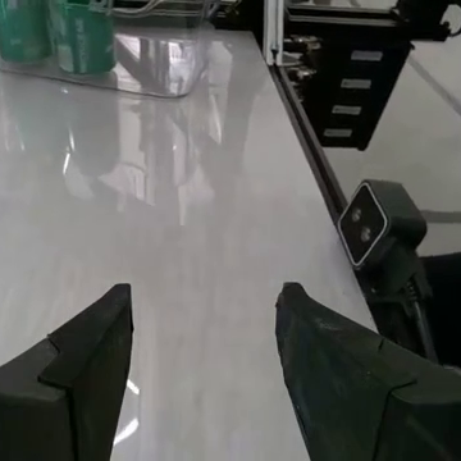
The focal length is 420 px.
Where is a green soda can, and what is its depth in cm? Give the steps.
Pixel: (91, 39)
Opposite edges: (53, 38), (113, 34)
Apparent size = √((113 - 53)² + (38 - 34)²) = 60 px
Physical size ≈ 6.3 cm
Depth = focal length · physical size / apparent size = 420 · 6.3 / 60 = 44.1 cm
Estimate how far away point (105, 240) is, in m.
0.295
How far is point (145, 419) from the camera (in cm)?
20.9
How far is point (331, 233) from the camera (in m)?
0.308
